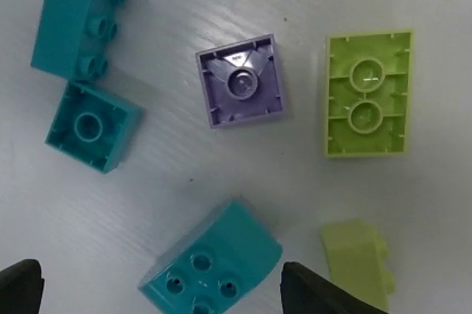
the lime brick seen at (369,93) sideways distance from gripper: right 8 centimeters
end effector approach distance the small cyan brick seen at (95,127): 8 centimeters
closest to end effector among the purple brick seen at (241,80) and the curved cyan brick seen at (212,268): the curved cyan brick
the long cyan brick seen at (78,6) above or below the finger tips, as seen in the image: above
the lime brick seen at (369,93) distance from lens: 17 centimeters
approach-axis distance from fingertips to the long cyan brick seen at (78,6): 9 centimeters
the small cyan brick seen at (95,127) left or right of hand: left
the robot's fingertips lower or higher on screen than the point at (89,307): higher
